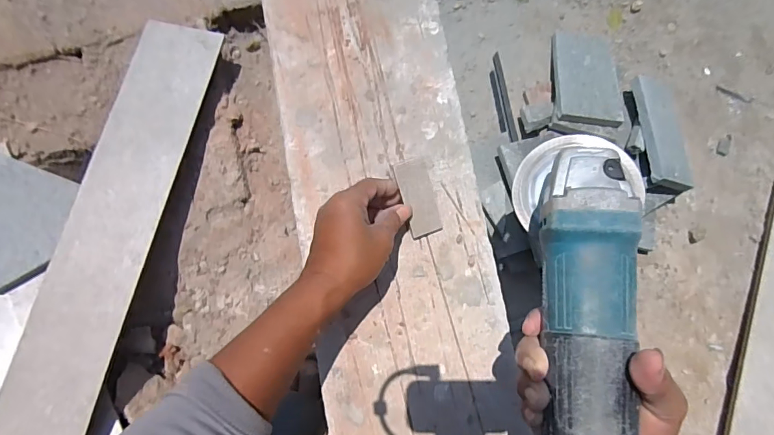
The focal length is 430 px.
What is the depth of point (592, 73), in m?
0.557
